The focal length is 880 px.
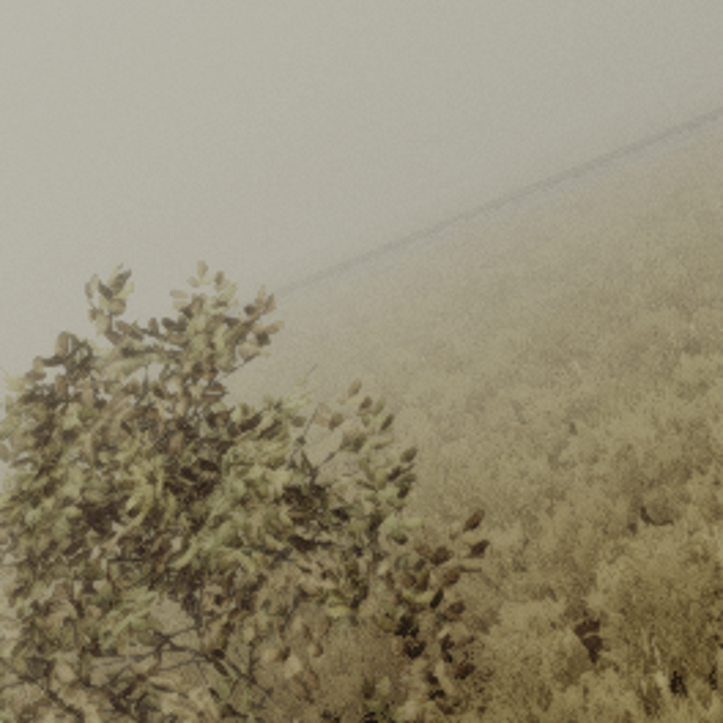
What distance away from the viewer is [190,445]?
201 inches

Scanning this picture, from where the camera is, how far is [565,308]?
12376 mm

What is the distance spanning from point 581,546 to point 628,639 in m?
0.66

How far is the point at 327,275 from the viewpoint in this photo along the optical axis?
2989 cm

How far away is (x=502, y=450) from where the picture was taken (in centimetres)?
818

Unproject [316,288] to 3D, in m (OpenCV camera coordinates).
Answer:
(-1.35, -2.42, 27.75)

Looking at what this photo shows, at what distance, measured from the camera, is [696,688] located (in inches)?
178

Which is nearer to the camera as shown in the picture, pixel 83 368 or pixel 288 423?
pixel 83 368

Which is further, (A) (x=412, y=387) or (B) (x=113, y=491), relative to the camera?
(A) (x=412, y=387)

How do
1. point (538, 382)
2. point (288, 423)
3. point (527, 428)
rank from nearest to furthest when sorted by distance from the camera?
point (288, 423), point (527, 428), point (538, 382)

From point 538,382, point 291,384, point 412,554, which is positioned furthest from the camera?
point 291,384

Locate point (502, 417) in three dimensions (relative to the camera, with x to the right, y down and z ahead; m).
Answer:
(1.54, 0.55, 9.55)

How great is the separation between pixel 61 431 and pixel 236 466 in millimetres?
901

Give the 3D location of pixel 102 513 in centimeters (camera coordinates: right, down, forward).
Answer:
(-141, 79, 521)

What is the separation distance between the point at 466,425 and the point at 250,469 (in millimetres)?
5467

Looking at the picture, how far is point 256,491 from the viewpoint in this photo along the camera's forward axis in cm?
466

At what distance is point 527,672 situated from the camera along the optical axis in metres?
5.18

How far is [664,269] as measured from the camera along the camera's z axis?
36.8 feet

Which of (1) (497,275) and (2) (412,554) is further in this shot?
(1) (497,275)

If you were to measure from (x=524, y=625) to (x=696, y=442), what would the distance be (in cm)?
241

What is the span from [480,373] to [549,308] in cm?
210

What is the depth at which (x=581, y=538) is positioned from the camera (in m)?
5.76

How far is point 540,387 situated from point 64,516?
6.63 meters
